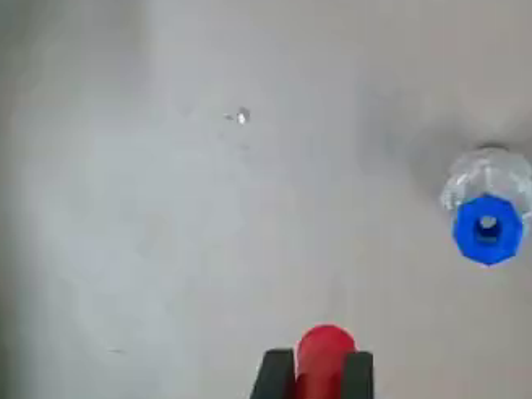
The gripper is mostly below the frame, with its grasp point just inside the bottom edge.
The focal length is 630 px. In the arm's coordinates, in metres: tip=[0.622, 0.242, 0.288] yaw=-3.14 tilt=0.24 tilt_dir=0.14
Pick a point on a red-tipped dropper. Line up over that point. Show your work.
Red-tipped dropper: at (321, 393)
Going straight down, the gripper lands at: (321, 381)
Error right in the picture ≈ 0.005 m
Error up in the picture ≈ 0.005 m
Picture right, in the arm's axes = (cos(yaw), sin(yaw)) = (cos(-3.14), sin(-3.14)) = (-1.000, -0.002)
Picture up, in the arm's axes = (-sin(yaw), cos(yaw)) = (0.002, -1.000)
Move = error right × picture right + error up × picture up = 0.005 × (-1.000, -0.002) + 0.005 × (0.002, -1.000) = (-0.005, -0.005) m
Goal = tip + move = (0.622, 0.242) + (-0.005, -0.005) = (0.617, 0.237) m
Length of the move = √((-0.005)² + (-0.005)²) = 0.007 m
Lined up to begin with (within 0.02 m)? 0.007 < 0.02, so yes
